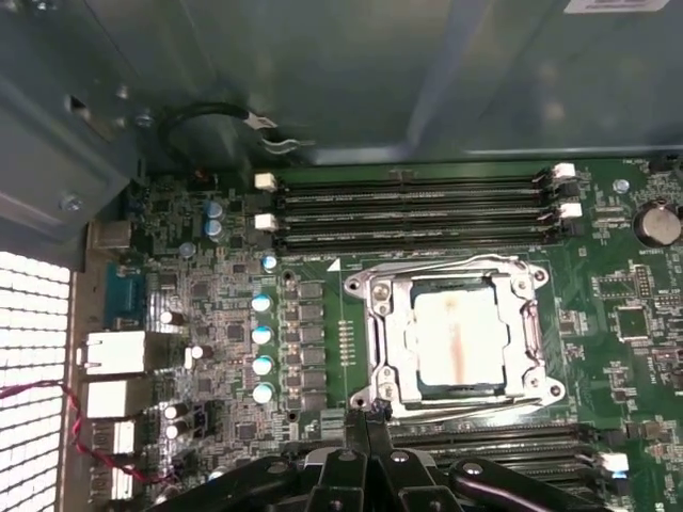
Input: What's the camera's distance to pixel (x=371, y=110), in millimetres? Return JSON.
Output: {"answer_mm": 180}
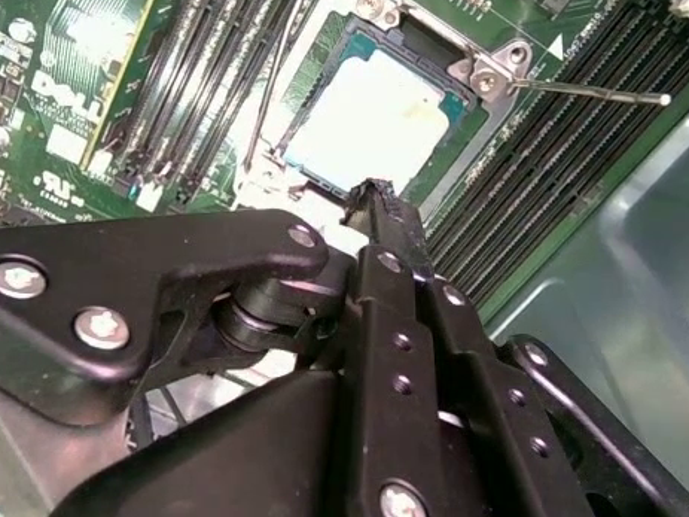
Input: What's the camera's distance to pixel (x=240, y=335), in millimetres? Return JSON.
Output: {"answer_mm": 113}
